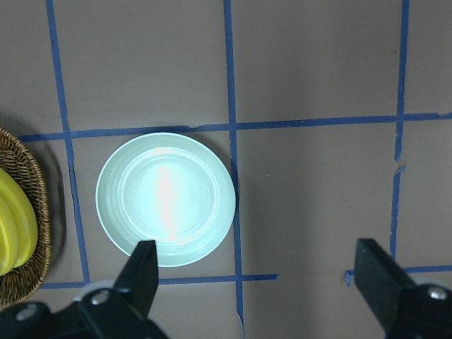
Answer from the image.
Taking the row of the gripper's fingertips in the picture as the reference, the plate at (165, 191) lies above it.
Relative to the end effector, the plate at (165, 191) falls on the left.
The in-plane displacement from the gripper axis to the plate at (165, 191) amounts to 11.5cm to the left and 6.1cm down.
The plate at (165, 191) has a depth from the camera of 48.4cm.
